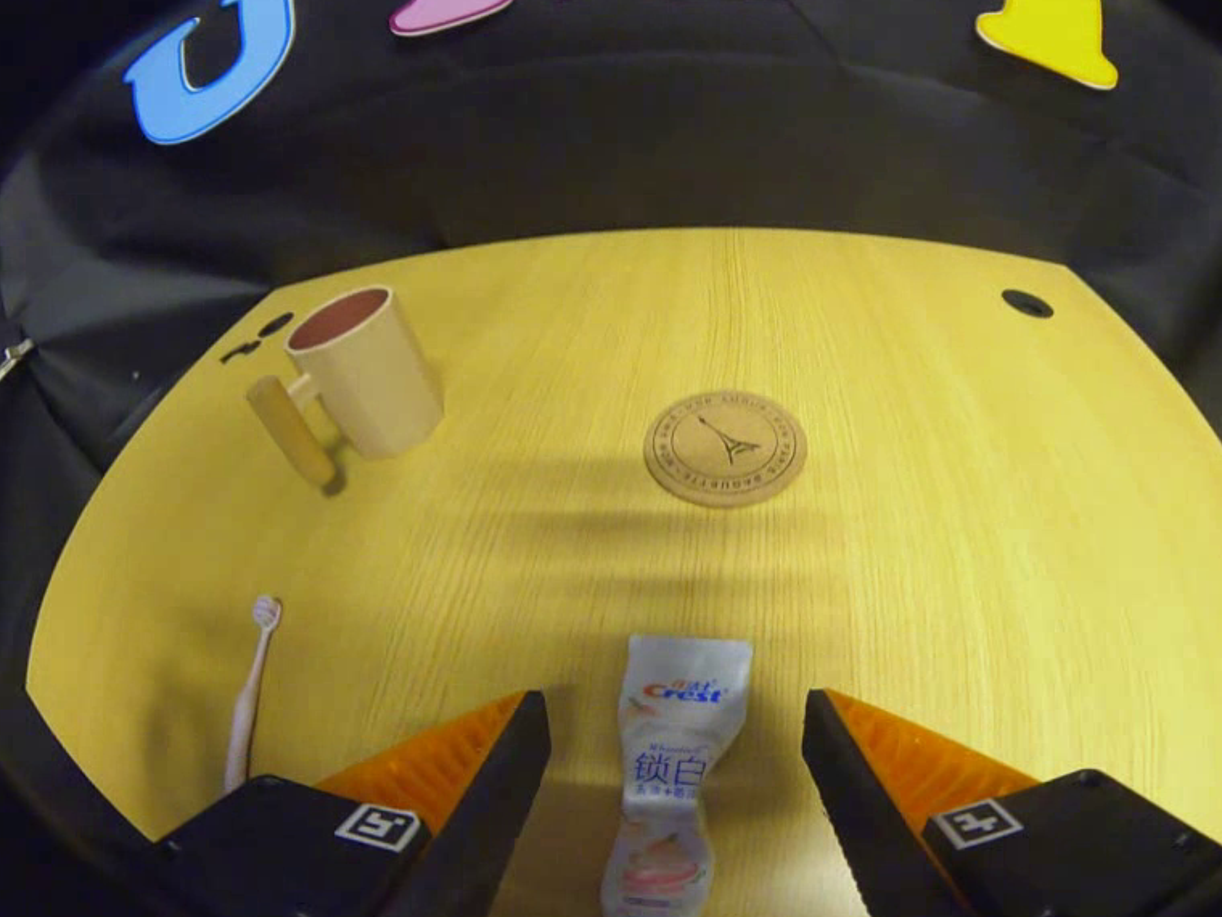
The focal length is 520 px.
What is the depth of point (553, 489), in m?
0.278
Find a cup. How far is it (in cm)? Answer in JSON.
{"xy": [365, 372], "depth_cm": 25.2}
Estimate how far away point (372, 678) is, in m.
0.203
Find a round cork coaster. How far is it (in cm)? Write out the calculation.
Location: (725, 448)
Endpoints: (645, 449), (806, 449)
Span in the image = 806 - 645 = 161 px
True span: about 9.1 cm
Depth = focal length * true span / span in the image = 520 * 9.1 / 161 = 29.4 cm
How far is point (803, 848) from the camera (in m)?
0.146
